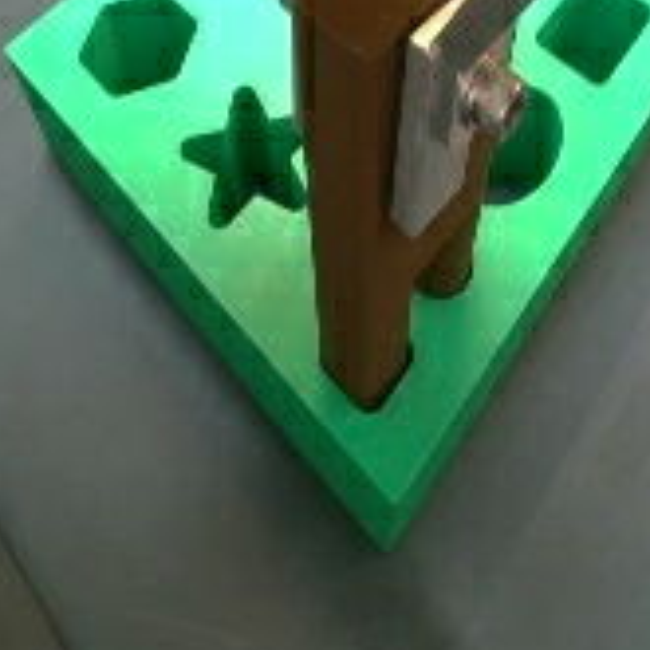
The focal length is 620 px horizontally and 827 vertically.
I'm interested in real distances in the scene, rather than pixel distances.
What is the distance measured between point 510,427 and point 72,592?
7.04 inches

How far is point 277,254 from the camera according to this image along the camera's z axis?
23.3 centimetres

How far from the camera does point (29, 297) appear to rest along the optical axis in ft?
0.934

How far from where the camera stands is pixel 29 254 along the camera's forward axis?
0.294 meters

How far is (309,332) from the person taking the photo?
221mm

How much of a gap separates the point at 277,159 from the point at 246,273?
0.060m

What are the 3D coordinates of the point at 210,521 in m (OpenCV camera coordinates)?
(-0.045, 0.058, 0.247)

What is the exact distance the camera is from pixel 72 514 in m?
0.249

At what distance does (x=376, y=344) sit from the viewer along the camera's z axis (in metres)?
0.185

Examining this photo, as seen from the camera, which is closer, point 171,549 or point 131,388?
point 171,549

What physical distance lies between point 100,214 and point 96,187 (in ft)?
0.078

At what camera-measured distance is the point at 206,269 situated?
231mm

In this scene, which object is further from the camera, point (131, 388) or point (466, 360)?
point (131, 388)

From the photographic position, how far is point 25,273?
29.0 cm

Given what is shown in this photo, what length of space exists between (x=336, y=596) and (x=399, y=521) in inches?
1.31

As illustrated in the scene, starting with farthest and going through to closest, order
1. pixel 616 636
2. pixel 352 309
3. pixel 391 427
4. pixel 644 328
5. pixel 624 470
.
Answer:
pixel 644 328 > pixel 624 470 > pixel 616 636 > pixel 391 427 > pixel 352 309

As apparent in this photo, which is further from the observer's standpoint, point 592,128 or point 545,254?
point 592,128

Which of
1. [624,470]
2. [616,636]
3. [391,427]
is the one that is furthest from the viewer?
[624,470]

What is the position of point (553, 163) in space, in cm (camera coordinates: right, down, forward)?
(9.9, -5.2, 26.2)

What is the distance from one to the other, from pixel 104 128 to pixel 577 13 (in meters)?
0.231

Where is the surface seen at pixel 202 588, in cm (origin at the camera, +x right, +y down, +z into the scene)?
(-4.6, 7.4, 23.8)

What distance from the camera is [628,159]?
270mm
